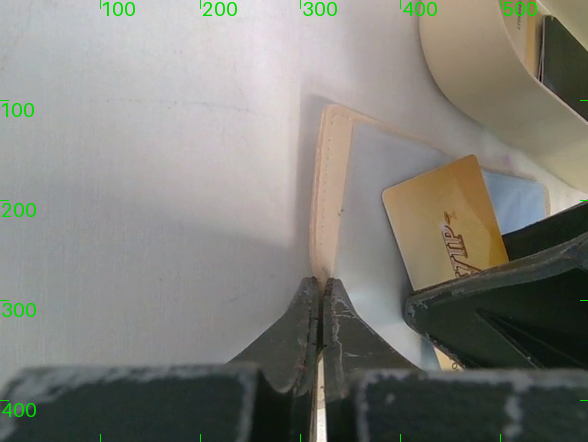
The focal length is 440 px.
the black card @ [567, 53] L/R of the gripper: right
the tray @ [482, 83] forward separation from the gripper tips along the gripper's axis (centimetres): 8.1
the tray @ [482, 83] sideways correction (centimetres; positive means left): -6.7
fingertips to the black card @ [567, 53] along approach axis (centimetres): 16.8
